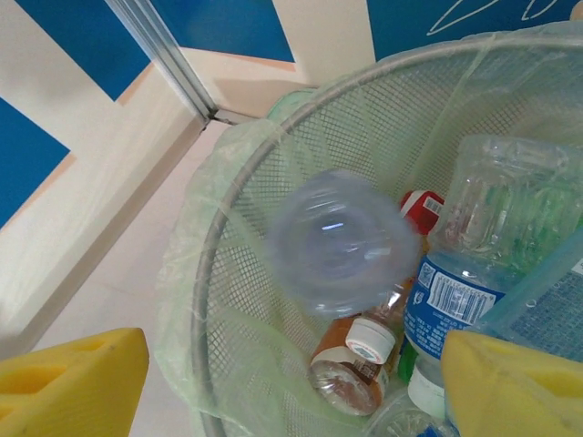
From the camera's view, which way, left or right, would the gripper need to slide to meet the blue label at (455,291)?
right
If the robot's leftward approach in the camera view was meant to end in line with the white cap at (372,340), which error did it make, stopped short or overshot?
overshot
